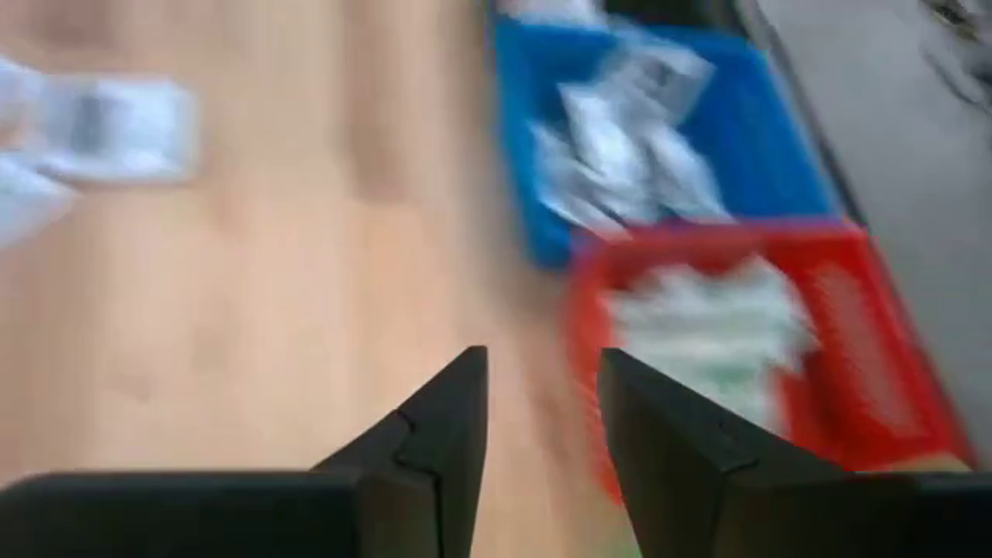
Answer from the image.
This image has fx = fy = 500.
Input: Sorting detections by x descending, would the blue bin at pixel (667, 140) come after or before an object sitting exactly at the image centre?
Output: before
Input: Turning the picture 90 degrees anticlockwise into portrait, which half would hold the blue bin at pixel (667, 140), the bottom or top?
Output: top
